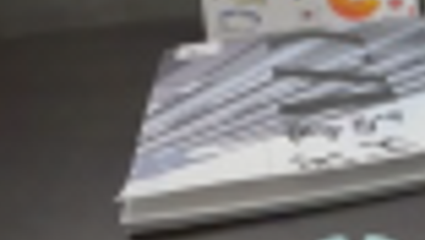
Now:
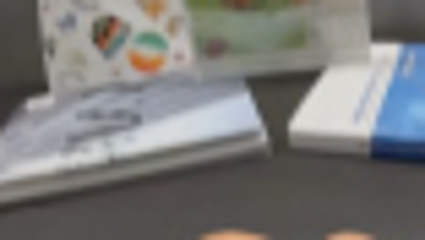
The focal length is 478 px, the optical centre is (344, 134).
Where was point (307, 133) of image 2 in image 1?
out of view
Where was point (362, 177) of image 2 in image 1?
out of view
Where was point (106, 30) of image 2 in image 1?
out of view
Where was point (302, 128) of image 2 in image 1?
out of view
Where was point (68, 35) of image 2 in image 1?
out of view
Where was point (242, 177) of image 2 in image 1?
out of view
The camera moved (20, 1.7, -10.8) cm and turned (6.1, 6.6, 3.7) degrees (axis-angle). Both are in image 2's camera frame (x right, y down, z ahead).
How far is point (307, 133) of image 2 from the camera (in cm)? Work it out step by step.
Match in image 1: out of view, so can't triangulate
Estimated depth ≈ 40.9 cm
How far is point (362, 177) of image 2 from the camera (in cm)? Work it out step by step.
Match in image 1: out of view, so can't triangulate
Estimated depth ≈ 37.8 cm
